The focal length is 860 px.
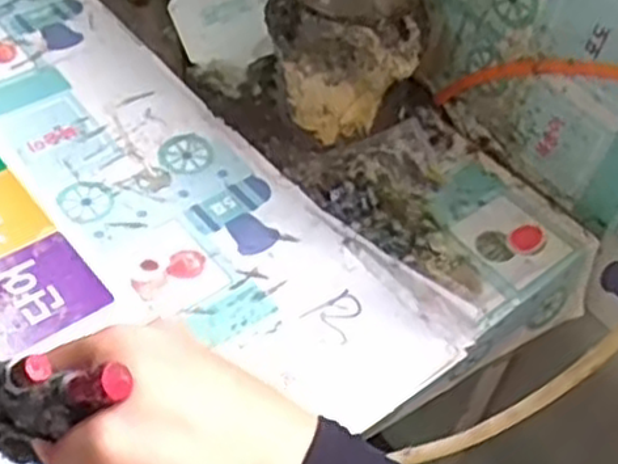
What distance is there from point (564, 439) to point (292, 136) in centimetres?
38.4

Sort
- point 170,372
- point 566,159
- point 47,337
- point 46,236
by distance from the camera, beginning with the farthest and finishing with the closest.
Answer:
point 566,159 > point 46,236 > point 47,337 > point 170,372

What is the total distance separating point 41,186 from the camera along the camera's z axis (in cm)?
59.4

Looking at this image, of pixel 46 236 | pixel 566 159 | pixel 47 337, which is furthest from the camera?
pixel 566 159

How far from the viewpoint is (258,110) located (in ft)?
2.197

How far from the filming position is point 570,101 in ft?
2.005

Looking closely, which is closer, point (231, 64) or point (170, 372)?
point (170, 372)

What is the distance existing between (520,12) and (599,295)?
0.725ft

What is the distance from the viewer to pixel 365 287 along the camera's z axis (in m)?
0.564

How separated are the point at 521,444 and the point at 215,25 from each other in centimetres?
49.0

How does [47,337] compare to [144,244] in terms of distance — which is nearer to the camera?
[47,337]

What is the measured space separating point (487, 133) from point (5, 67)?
38.4cm

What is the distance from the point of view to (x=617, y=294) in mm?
653

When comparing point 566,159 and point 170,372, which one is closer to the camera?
point 170,372

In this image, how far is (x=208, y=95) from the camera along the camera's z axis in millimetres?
678

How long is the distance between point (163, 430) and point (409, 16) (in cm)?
35.8

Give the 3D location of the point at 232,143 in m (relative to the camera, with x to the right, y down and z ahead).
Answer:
(-0.057, -0.066, 0.640)

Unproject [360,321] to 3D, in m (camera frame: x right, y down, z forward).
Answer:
(0.033, 0.057, 0.546)

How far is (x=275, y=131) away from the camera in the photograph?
2.130 feet

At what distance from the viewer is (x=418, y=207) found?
2.055 feet

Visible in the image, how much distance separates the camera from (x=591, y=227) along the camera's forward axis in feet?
2.097

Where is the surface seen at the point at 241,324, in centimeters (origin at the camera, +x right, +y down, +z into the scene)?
(-4.2, 5.8, 53.6)

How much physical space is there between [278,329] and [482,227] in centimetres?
17.8
